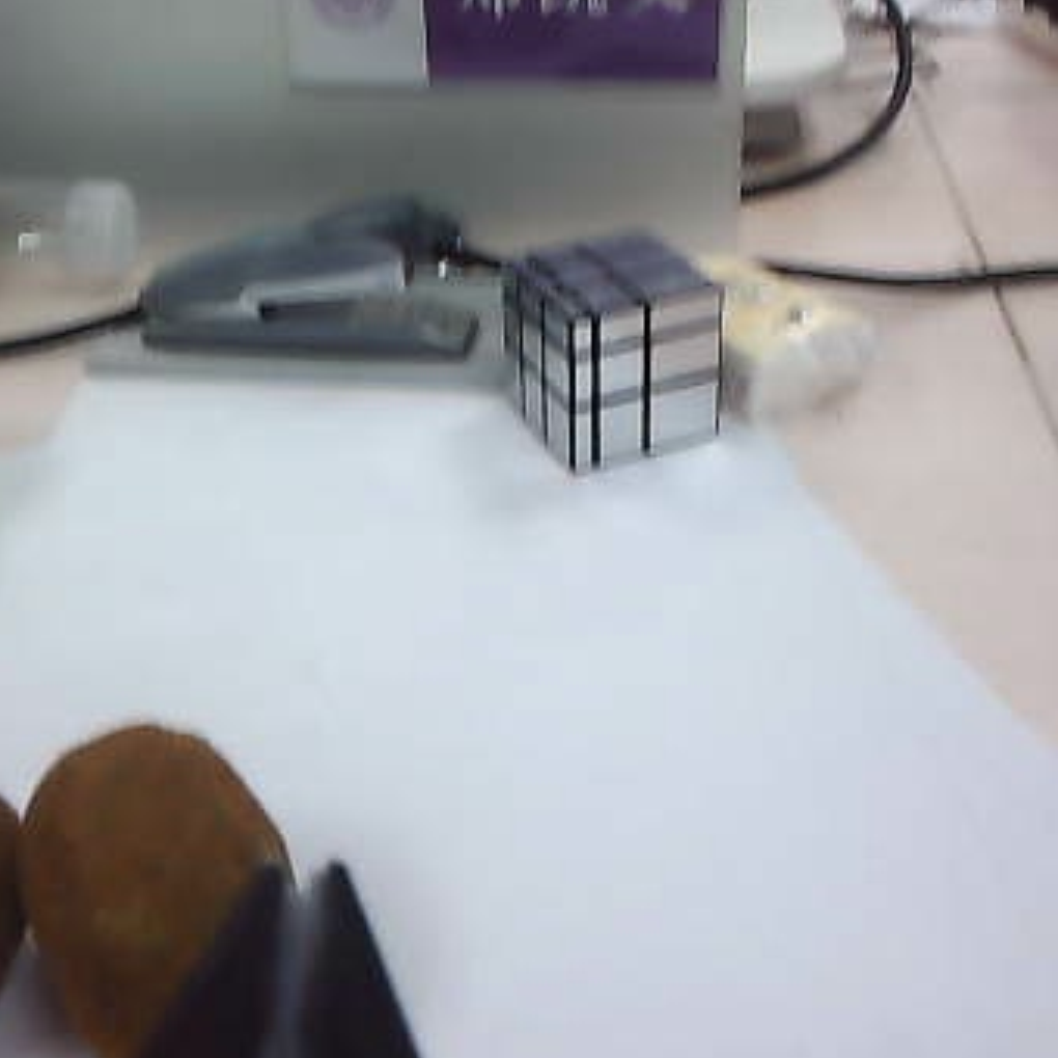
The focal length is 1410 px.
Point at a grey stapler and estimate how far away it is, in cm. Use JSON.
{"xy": [322, 287], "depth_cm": 55.4}
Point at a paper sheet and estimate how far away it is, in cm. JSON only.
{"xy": [673, 804], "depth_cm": 34.9}
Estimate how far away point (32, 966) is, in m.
0.316
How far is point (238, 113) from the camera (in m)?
0.622
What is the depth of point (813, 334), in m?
0.503
